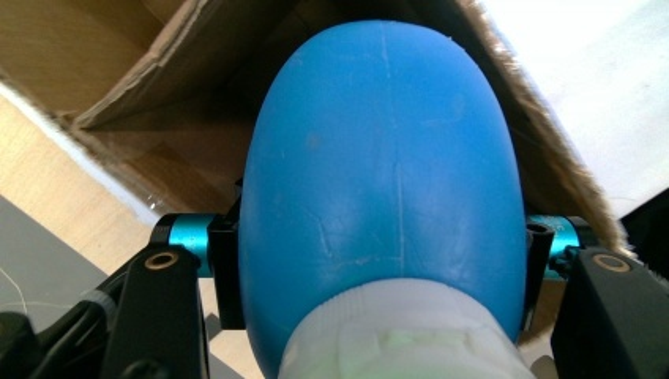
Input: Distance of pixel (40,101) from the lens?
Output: Somewhere near 8.8 cm.
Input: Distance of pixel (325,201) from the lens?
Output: Somewhere near 6.7 cm.
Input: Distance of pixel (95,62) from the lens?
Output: Somewhere near 12.5 cm.
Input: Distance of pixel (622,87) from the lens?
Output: Somewhere near 25.7 cm.
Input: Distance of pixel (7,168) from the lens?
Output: Somewhere near 27.3 cm.
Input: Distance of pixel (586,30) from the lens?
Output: Somewhere near 24.2 cm.
